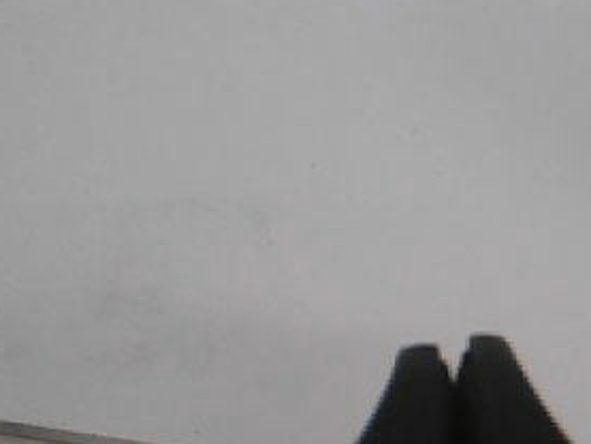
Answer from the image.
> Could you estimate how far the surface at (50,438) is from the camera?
About 248mm from the camera.
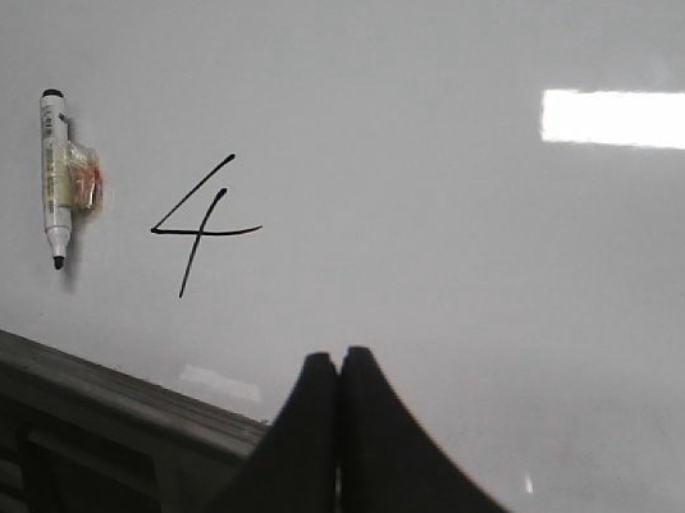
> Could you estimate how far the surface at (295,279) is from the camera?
About 340mm from the camera.
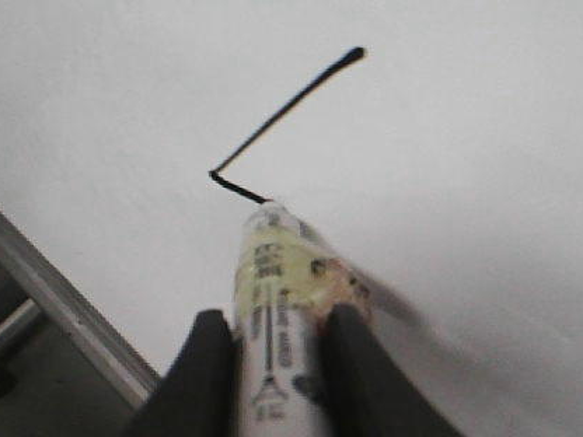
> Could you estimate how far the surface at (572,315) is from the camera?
About 149mm from the camera.
